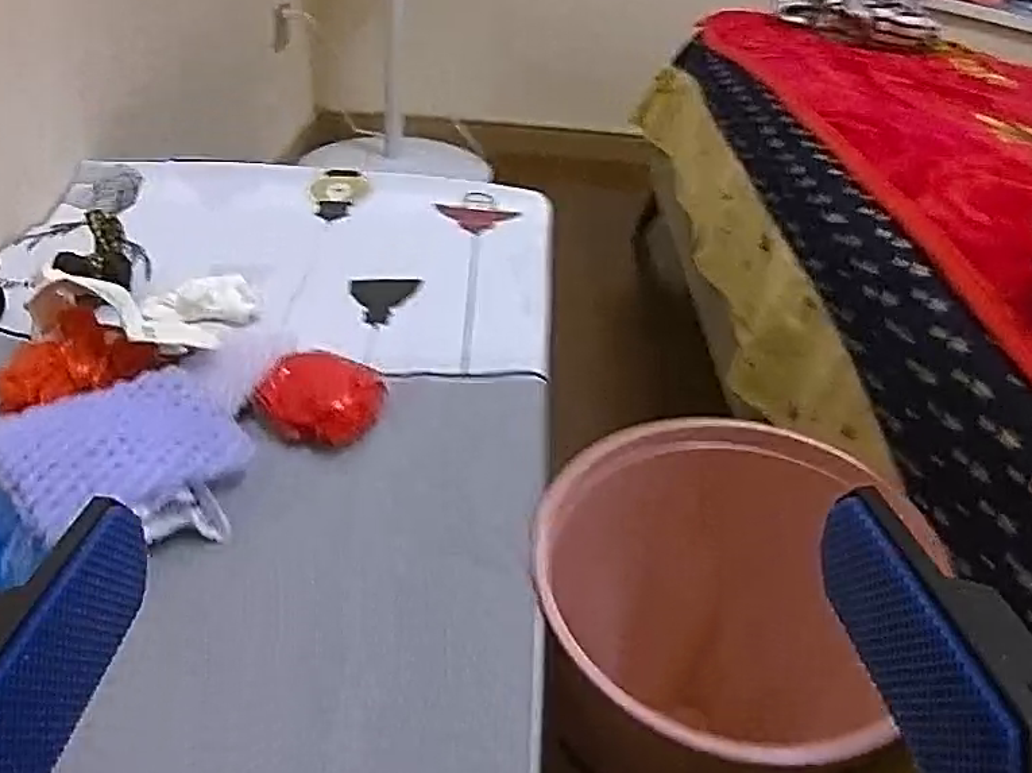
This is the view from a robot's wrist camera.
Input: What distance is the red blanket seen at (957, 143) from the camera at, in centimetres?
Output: Around 66 cm
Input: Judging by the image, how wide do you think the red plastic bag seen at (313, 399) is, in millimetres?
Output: Around 78 mm
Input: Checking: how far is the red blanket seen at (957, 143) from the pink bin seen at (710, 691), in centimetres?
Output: Around 52 cm
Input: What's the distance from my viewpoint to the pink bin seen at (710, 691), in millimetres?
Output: Around 567 mm
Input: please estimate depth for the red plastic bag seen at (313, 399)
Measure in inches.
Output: Around 19 in
